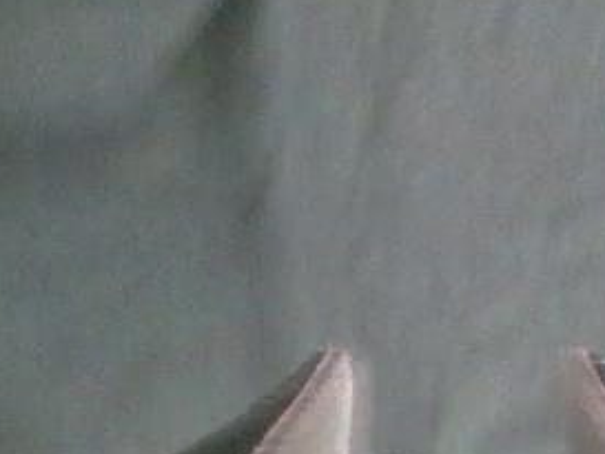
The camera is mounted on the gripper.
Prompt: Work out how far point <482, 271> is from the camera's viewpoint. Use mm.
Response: 249

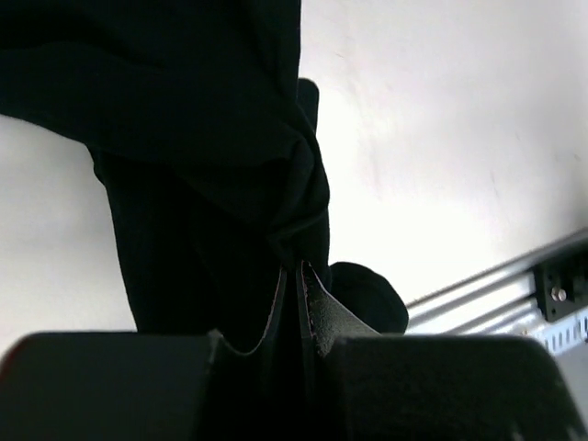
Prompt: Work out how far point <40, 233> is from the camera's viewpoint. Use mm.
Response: 249

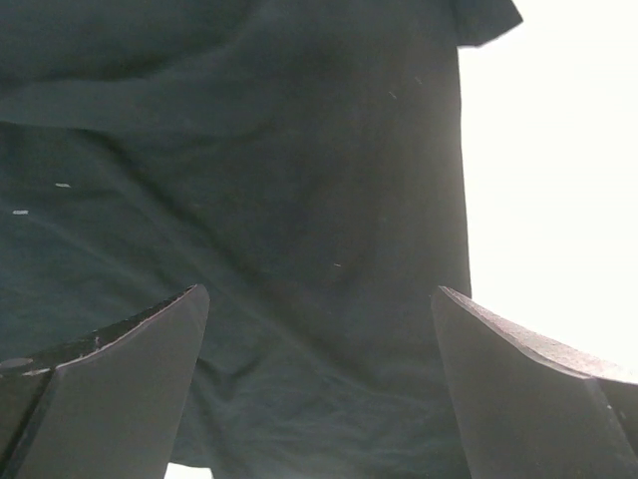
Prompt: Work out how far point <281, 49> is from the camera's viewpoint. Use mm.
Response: 229

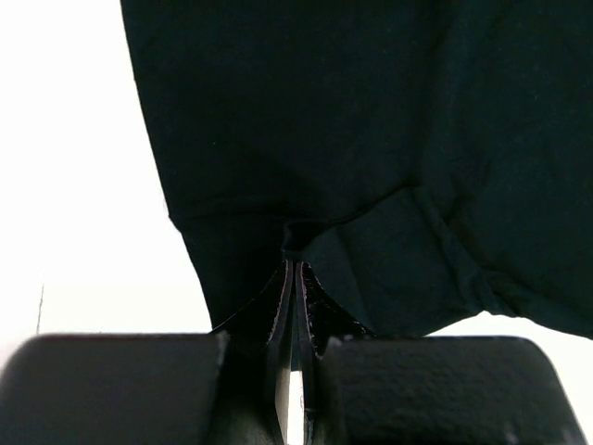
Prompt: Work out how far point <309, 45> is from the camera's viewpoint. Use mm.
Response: 205

